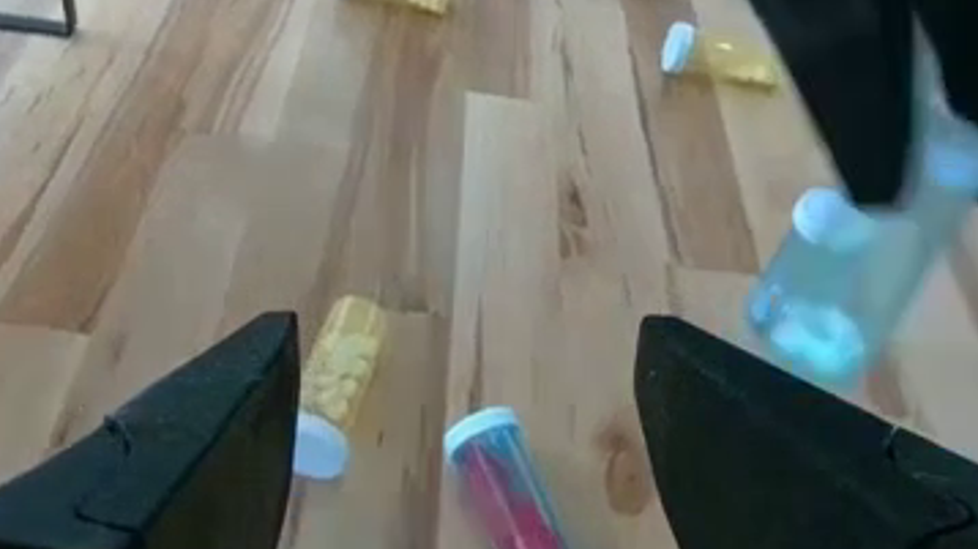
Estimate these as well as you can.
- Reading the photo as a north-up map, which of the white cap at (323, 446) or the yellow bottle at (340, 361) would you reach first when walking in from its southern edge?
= the white cap
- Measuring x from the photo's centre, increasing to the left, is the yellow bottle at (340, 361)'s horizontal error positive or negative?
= positive
